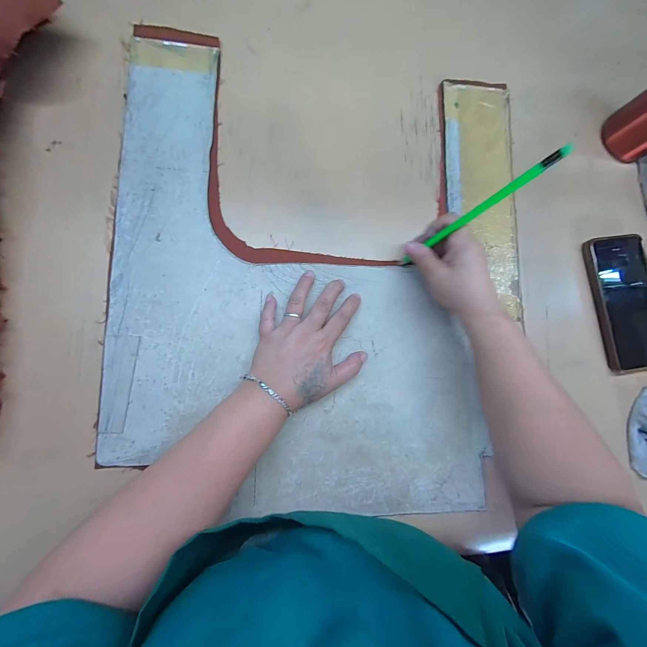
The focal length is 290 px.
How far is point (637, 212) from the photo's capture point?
15.49 inches

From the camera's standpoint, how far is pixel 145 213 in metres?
0.311

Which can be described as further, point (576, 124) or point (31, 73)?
point (576, 124)

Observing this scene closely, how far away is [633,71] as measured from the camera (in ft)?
1.361

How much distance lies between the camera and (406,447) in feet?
1.056

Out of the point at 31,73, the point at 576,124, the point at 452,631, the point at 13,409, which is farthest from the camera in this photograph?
the point at 576,124

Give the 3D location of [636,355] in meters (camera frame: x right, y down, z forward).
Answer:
(0.394, 0.040, 0.367)

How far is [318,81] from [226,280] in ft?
0.883

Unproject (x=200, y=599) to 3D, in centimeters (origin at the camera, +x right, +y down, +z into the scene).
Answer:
(-7.2, 16.1, 17.0)

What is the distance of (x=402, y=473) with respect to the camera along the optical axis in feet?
1.038

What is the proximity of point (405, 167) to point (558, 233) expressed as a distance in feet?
0.711

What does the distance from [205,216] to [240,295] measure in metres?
0.095

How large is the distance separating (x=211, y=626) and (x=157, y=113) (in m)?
0.450

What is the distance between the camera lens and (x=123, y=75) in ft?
1.058

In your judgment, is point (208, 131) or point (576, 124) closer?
point (208, 131)

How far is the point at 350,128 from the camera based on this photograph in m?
0.353

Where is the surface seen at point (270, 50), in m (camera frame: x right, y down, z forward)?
(-0.065, -0.330, 0.351)

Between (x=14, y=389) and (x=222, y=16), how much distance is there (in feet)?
1.559

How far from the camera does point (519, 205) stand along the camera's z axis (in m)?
0.368

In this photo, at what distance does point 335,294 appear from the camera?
12.43 inches

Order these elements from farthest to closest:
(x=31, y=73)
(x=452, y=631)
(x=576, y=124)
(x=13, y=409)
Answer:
(x=576, y=124), (x=31, y=73), (x=13, y=409), (x=452, y=631)

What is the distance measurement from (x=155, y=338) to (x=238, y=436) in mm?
142
